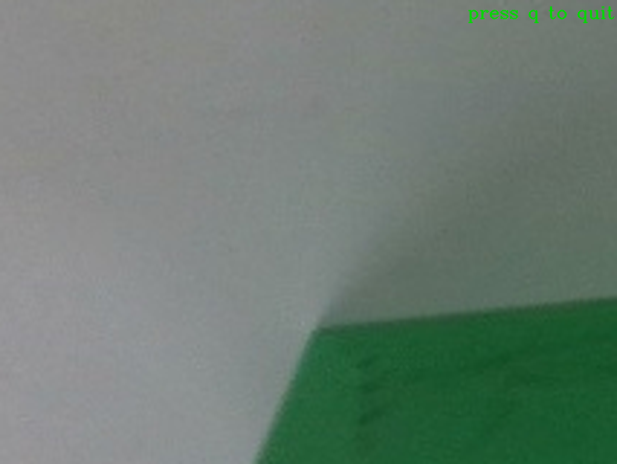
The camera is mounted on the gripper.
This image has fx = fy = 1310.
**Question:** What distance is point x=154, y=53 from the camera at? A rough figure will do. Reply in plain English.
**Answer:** Close to 128 millimetres.

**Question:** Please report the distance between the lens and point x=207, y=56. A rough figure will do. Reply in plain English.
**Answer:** Somewhere near 128 millimetres.

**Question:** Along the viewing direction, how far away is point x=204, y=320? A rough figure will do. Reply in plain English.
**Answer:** Point x=204, y=320 sits about 135 millimetres away.

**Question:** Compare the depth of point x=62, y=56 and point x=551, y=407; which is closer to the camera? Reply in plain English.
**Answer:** Point x=551, y=407 is the nearer one.

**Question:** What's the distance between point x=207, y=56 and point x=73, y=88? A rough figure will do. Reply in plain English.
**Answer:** Somewhere around 13 millimetres.

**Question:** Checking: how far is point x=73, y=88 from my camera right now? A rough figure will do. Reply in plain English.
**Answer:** I'd say 130 millimetres.

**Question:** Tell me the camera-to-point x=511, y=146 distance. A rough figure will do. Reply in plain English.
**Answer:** Maybe 127 millimetres.

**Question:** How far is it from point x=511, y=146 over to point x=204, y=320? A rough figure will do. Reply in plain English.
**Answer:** Somewhere around 35 millimetres.

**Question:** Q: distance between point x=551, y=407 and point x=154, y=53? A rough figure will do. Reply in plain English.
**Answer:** Roughly 51 millimetres.

